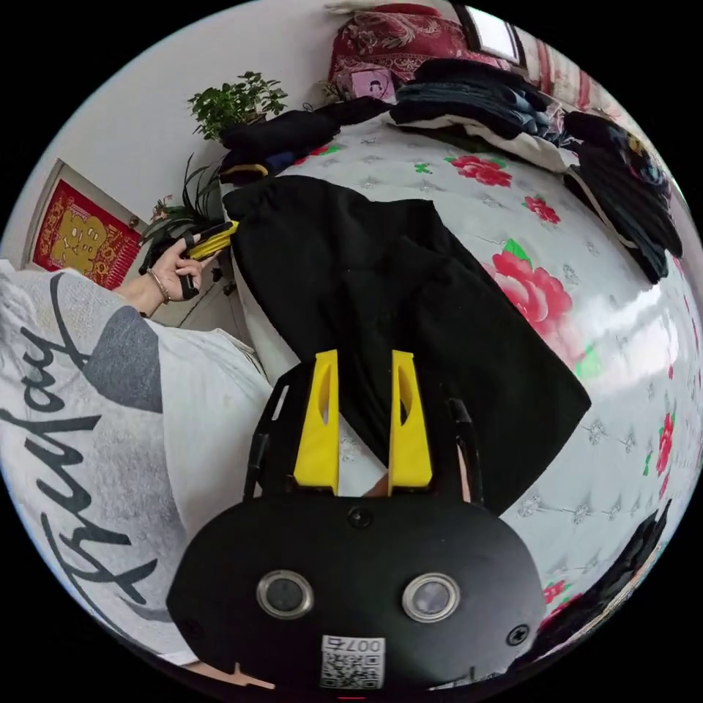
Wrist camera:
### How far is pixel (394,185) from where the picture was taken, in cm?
Approximately 43.3 cm.

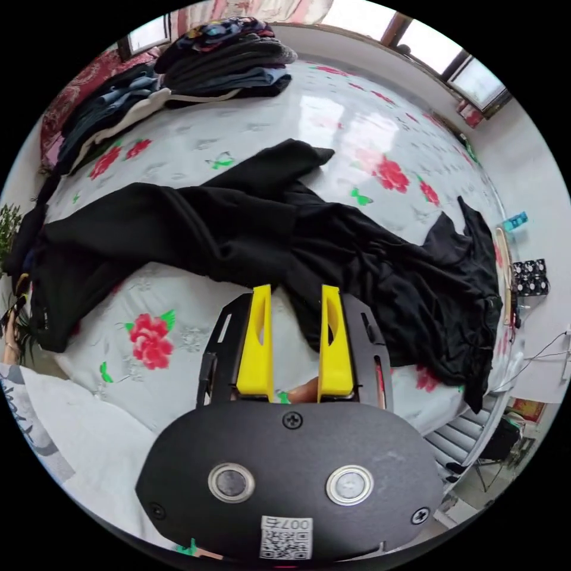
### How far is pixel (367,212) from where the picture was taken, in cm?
Approximately 32.5 cm.

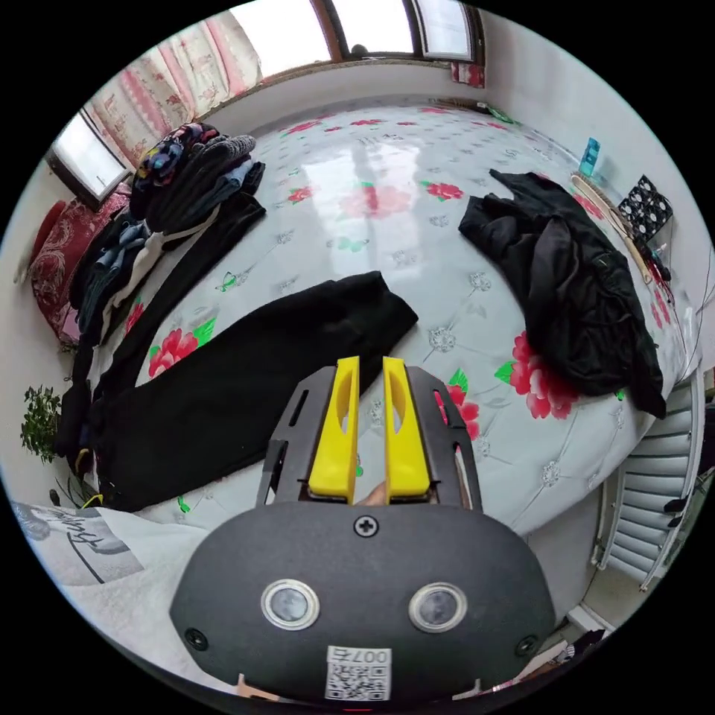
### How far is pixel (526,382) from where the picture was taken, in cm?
Approximately 25.7 cm.

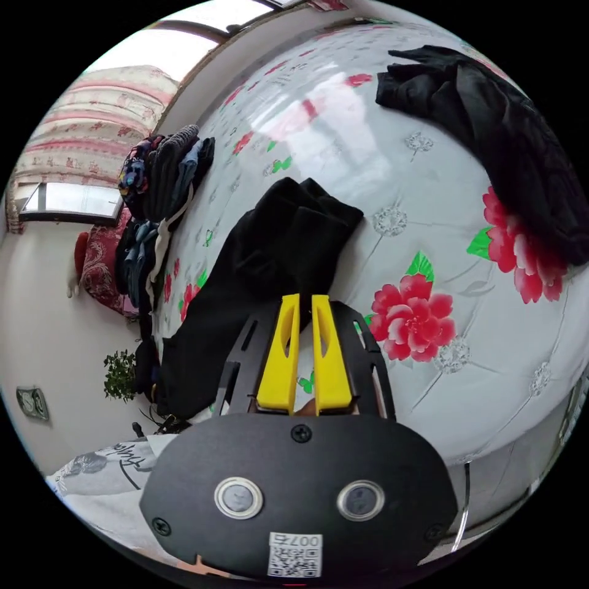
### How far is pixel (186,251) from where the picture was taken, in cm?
Approximately 55.9 cm.

